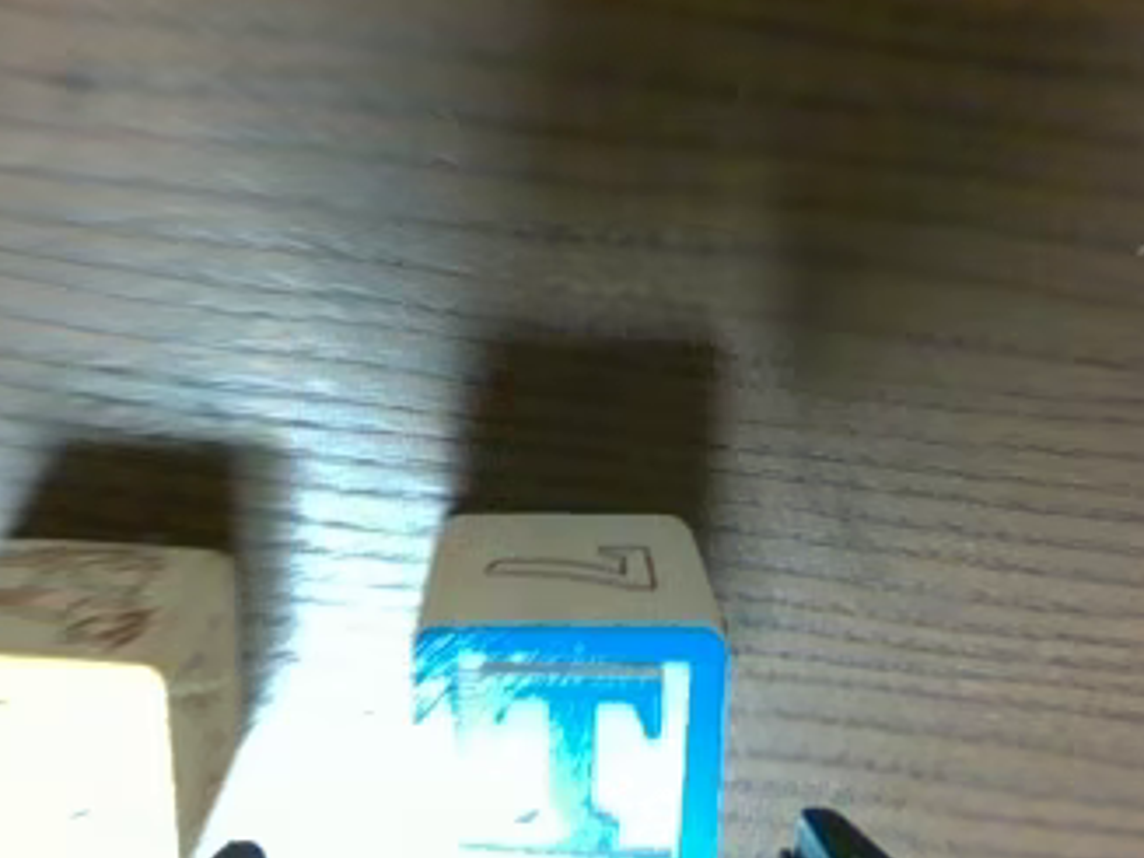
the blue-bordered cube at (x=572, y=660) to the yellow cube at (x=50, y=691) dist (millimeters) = 52
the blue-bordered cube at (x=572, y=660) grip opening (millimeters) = 29
